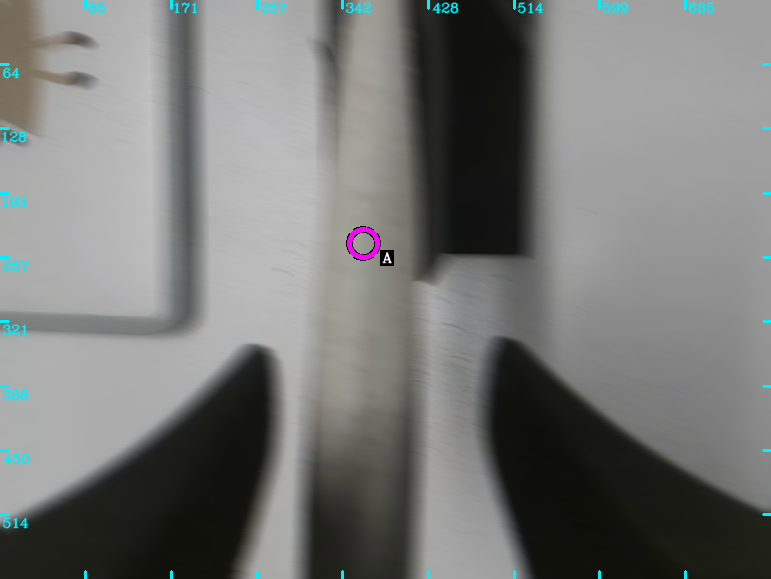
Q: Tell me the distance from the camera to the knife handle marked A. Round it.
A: 4 inches.
